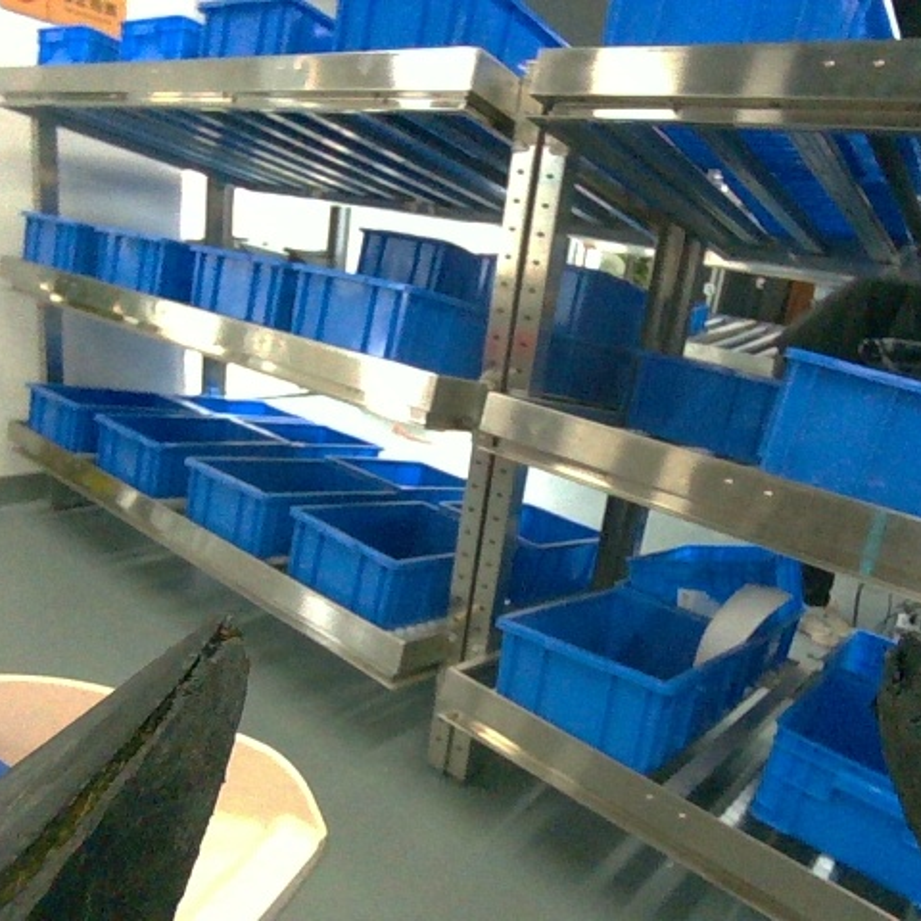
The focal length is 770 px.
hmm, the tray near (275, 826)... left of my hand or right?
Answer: left
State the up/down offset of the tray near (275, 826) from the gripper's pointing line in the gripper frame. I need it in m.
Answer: down 0.195 m
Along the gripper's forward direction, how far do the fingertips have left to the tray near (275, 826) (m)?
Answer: about 0.110 m
